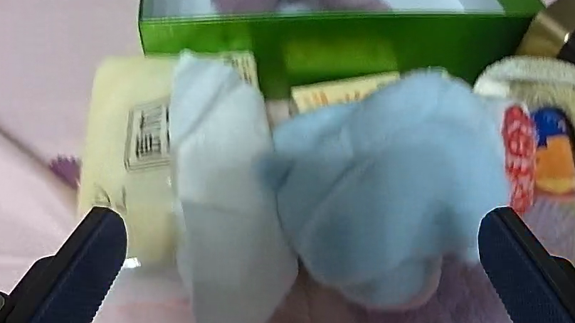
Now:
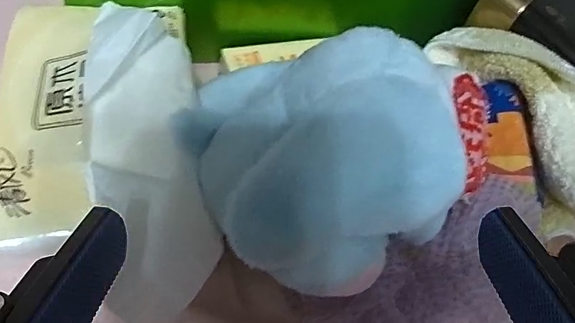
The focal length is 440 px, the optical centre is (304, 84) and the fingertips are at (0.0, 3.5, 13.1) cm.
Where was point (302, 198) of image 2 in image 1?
[366, 225]
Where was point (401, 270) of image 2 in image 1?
[457, 287]
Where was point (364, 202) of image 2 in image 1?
[420, 228]
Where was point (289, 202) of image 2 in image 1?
[355, 229]
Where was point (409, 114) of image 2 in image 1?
[458, 151]
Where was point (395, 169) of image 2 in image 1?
[446, 199]
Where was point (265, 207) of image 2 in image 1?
[334, 234]
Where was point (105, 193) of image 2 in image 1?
[195, 225]
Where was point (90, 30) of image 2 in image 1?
[171, 80]
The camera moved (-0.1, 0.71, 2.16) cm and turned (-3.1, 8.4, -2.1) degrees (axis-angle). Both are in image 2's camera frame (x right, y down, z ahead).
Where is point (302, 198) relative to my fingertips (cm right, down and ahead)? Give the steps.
In image 1: (366, 225)
Lens distortion: small
With the camera's turn undone = (366, 225) rotated by (3.1, -8.4, 2.1) degrees = (296, 199)
Parallax in x = 296 - 302 = -6 px, too small to triangulate
Depth ≈ 11.6 cm
Right of the camera = (x - centre x) * depth / focal length = (302 - 304) * 11.6 / 440 = -0.1 cm
Down from the camera = (y - centre y) * depth / focal length = (198 - 84) * 11.6 / 440 = 3.0 cm
From the fingertips = (right, down, depth) - fingertips = (-0.1, 3.0, 11.6) - (0.0, 3.5, 13.1) = (-0.1, -0.5, -1.5) cm
Would the fingertips close on that exact spot? yes
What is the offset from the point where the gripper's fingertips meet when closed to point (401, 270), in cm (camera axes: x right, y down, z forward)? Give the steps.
In image 1: (457, 287)
Lens distortion: too large to triangulate
Depth ≈ 16.1 cm
Right of the camera ≈ 3.9 cm
Down from the camera ≈ 7.4 cm
From the fingertips = (right, down, depth) - fingertips = (3.9, 7.4, 16.1) - (0.0, 3.5, 13.1) = (3.9, 3.9, 3.0) cm
Would the fingertips close on that exact spot? no
